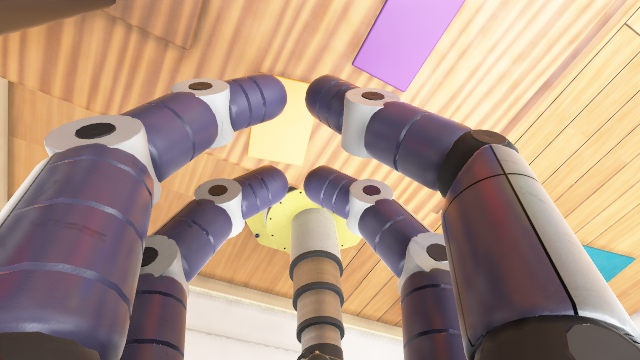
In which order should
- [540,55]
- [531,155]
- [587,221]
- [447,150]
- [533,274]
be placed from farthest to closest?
[587,221] → [531,155] → [540,55] → [447,150] → [533,274]

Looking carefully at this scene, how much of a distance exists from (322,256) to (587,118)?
1.125 m

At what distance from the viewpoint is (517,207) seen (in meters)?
0.081

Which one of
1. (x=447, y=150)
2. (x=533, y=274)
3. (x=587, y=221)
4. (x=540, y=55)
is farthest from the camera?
(x=587, y=221)

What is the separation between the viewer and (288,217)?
1202mm

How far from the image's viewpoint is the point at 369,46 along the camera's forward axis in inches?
11.34

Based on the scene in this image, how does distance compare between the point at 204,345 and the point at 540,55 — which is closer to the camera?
the point at 540,55

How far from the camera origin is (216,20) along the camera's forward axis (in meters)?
0.273

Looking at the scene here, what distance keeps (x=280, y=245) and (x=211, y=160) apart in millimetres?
418

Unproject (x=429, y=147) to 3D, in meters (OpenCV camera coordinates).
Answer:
(0.041, -0.012, 0.123)

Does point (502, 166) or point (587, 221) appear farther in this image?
point (587, 221)

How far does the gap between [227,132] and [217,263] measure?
1.509m

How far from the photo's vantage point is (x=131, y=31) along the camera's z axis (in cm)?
27.3

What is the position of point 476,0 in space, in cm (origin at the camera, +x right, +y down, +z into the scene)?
(13.2, -15.1, 27.6)

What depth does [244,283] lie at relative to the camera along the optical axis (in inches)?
64.21

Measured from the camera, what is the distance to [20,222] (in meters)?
0.069

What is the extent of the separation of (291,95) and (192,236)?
0.621 ft

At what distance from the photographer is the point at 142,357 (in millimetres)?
105

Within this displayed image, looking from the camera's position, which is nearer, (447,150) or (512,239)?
(512,239)

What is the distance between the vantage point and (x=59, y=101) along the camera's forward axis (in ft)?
3.520

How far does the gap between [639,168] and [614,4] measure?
1.551 m

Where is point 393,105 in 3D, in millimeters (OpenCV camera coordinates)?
(31, -32, 140)

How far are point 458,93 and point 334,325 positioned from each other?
0.708 meters
